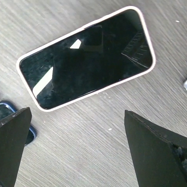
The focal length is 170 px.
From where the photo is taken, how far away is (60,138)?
0.790 feet

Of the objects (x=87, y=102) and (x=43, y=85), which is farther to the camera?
(x=87, y=102)

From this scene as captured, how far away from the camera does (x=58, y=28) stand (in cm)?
19.0

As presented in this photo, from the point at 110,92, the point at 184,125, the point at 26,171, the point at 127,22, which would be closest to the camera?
the point at 127,22

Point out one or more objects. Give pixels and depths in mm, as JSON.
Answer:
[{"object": "pale pink case", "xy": [85, 58], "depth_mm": 195}]

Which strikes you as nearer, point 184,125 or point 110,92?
point 110,92

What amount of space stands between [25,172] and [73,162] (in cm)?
8.1

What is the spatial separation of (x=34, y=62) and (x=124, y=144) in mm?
167

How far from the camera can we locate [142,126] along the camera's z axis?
4.27 inches

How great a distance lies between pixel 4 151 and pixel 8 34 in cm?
14.7

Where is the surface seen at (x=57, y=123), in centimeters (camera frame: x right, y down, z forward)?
(-5.1, 4.2, 23.2)

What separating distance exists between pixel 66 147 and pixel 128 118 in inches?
5.54

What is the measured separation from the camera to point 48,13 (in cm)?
18.4

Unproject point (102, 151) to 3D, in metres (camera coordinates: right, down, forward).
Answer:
(0.013, 0.086, 0.251)

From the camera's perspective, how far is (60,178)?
0.267 metres

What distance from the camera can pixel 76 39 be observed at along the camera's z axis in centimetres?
18.8

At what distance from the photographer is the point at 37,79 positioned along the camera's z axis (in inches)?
7.81

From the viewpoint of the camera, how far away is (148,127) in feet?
0.336
